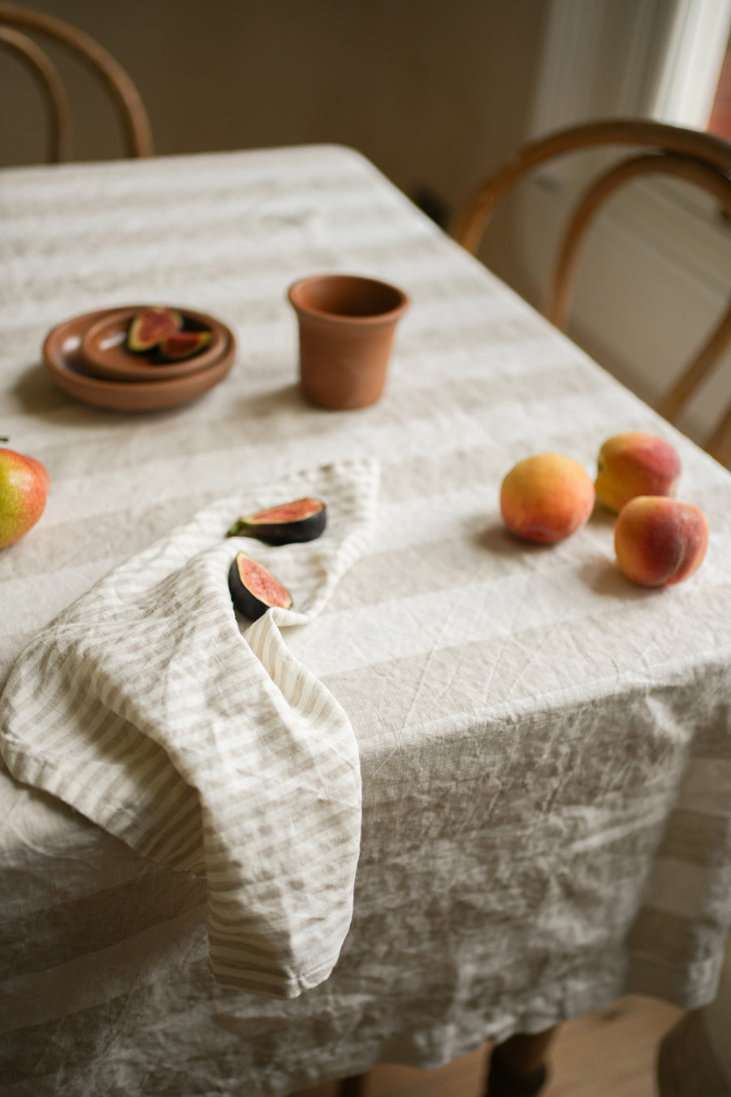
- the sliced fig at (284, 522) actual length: 7.0 cm
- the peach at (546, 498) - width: 6.4 cm
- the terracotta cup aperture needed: 7.3 cm
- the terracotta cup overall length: 10.5 cm
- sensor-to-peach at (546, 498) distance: 89.4 cm
